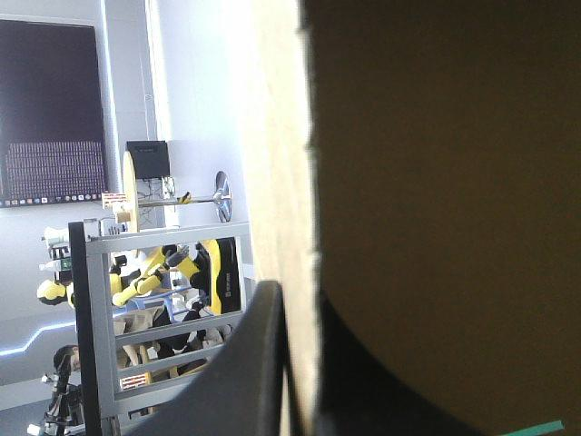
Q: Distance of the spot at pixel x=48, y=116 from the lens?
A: Depth: 351.6 cm.
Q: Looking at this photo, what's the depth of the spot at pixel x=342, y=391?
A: 6.9 cm from the camera.
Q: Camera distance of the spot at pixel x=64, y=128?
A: Its depth is about 356.7 cm.
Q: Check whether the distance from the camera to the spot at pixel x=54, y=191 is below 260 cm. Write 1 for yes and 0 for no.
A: 0
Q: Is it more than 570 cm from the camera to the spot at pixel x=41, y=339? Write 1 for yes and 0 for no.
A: 0
